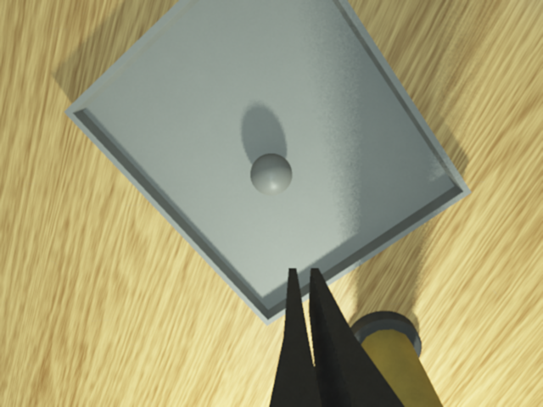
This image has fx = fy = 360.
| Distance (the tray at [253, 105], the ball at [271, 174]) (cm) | 7.6 |
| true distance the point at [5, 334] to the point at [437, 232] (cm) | 55.3 |
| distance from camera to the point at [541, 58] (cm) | 35.1 |
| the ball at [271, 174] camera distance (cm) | 34.7 |
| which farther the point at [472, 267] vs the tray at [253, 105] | point at [472, 267] |
